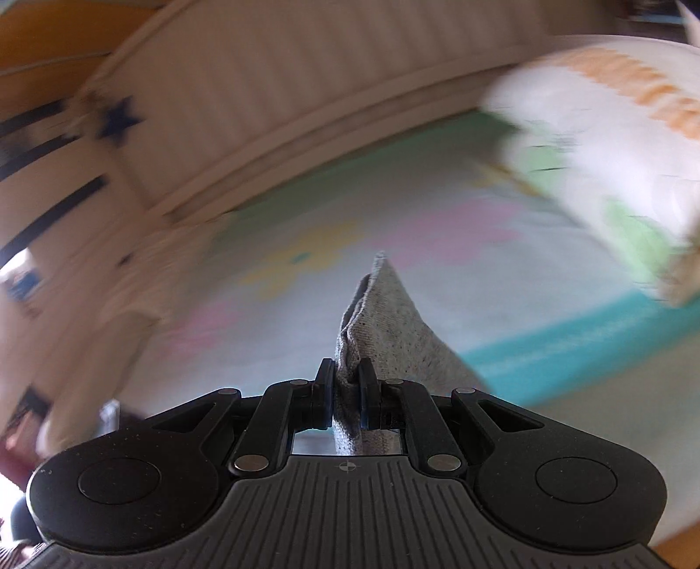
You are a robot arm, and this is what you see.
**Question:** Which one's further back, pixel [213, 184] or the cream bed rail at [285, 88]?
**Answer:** Pixel [213, 184]

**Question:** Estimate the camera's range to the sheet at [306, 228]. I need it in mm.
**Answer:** Approx. 911mm

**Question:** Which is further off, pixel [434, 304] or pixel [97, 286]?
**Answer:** Pixel [97, 286]

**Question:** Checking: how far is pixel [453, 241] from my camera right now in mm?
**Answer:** Approx. 570mm

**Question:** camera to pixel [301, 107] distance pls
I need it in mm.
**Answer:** Approx. 1113mm

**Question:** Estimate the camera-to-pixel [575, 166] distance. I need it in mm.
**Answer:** Approx. 343mm

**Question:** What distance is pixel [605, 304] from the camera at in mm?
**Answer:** Approx. 327mm

